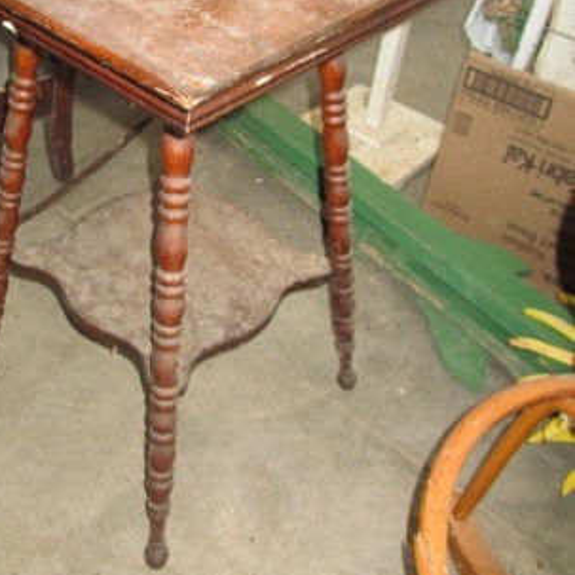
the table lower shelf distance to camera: 5.4 ft.
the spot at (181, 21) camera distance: 3.7 ft.
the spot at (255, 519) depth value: 5.2 ft.
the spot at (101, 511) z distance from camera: 5.1 ft.
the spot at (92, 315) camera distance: 5.0 ft.
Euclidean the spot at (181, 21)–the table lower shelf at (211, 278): 2.1 ft.
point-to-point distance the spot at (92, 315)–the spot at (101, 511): 1.1 ft.
